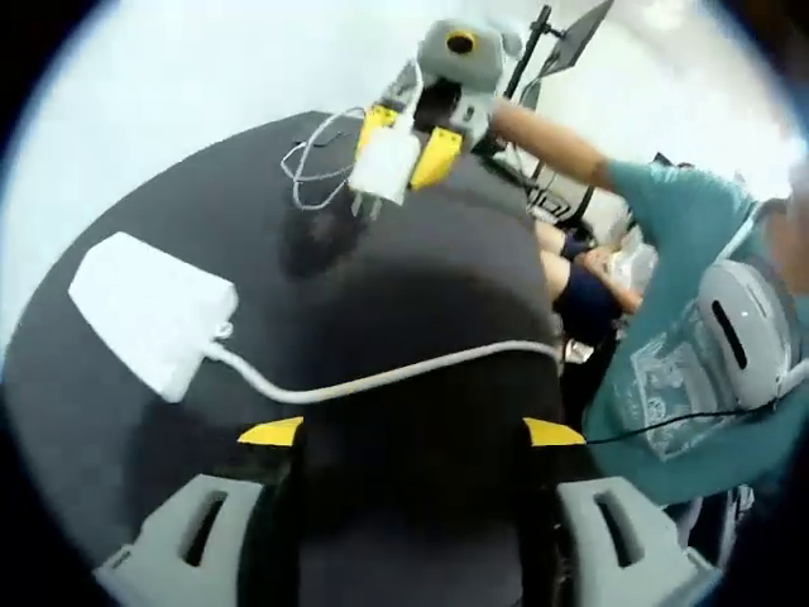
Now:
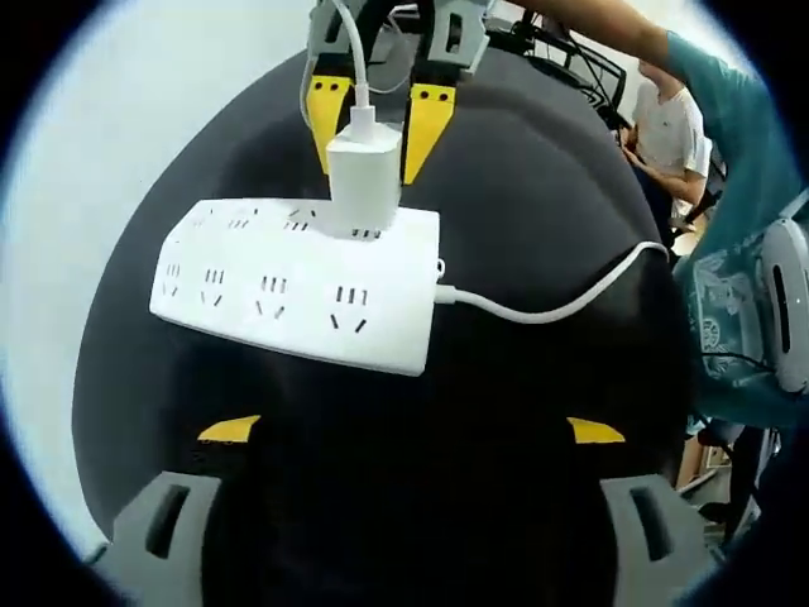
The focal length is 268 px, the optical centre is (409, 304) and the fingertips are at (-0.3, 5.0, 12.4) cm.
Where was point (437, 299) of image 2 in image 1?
[207, 352]
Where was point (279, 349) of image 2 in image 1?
[112, 348]
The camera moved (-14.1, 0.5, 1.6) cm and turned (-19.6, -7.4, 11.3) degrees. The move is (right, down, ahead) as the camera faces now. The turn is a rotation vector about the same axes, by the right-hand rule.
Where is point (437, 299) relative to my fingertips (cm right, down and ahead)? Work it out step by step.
Same point in image 1: (207, 352)
Lens distortion: too large to triangulate
Depth ≈ 16.5 cm
Right of the camera = (x - centre x) · depth / focal length = (437 - 409) · 16.5 / 268 = 1.7 cm
Down from the camera = (y - centre y) · depth / focal length = (299 - 304) · 16.5 / 268 = -0.3 cm
From the fingertips = (right, down, depth) - fingertips = (1.7, -0.3, 16.5) - (-0.3, 5.0, 12.4) = (2.0, -5.3, 4.1) cm
If I closed now, would that point be between the fingertips? no
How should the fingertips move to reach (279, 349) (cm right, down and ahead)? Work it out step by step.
Same point in image 1: (112, 348)
Lens distortion: too large to triangulate
Depth ≈ 13.3 cm
Right of the camera ≈ -7.1 cm
Down from the camera ≈ 2.5 cm
From the fingertips = (right, down, depth) - fingertips = (-7.1, 2.5, 13.3) - (-0.3, 5.0, 12.4) = (-6.8, -2.5, 0.9) cm
If I closed now, would that point be between the fingertips? no
